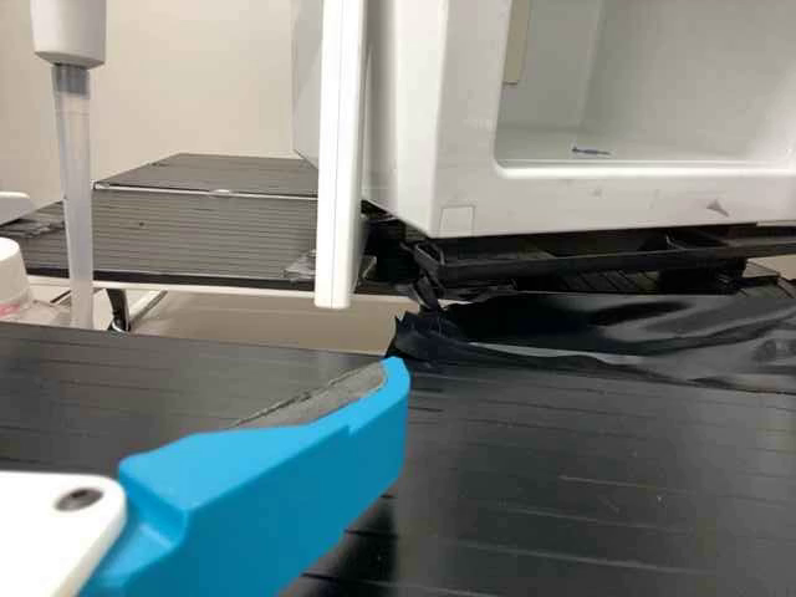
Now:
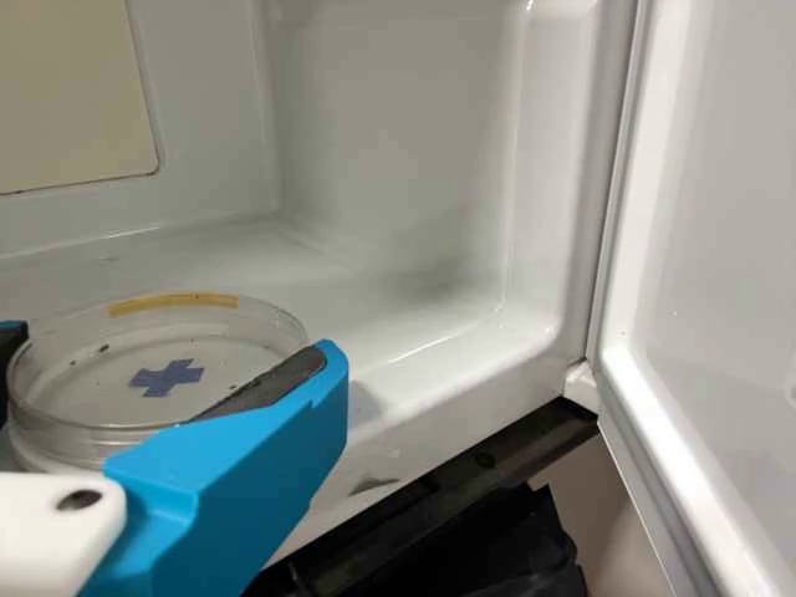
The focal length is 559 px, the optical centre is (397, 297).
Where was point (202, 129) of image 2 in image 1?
[548, 59]
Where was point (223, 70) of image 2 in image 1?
[572, 22]
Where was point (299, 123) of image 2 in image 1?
[613, 62]
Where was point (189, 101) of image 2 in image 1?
[547, 39]
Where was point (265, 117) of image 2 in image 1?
[586, 58]
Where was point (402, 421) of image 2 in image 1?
[721, 176]
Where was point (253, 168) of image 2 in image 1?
[569, 92]
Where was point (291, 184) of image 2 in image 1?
[593, 106]
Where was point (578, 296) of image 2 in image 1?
out of view
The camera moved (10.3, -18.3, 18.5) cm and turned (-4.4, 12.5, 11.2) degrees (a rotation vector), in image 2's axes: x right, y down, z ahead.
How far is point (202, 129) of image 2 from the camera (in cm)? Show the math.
In image 1: (548, 59)
Lens distortion: small
Without the rotation = (548, 59) rotated by (4.4, -12.5, -11.2) degrees = (373, 0)
Parallax in x = 373 - 202 = 171 px
Pixels from centre = 373 - 397 = -24 px
Depth = (focal length * move right - pixels from centre * move ahead) / parallax = (559 * 10.3 - (-24) * 18.5) / 171 = (5757.7 - (-444)) / 171 = 6201.7 / 171 = 36.3 cm
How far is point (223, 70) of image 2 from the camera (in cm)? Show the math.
In image 1: (572, 22)
Lens distortion: small
Without the rotation = (572, 22) rotated by (4.4, -12.5, -11.2) degrees = (390, -41)
Parallax in x = 390 - 223 = 167 px
Pixels from centre = 390 - 397 = -7 px
Depth = (focal length * move right - pixels from centre * move ahead) / parallax = (559 * 10.3 - (-7) * 18.5) / 167 = (5757.7 - (-129.5)) / 167 = 5887.2 / 167 = 35.3 cm
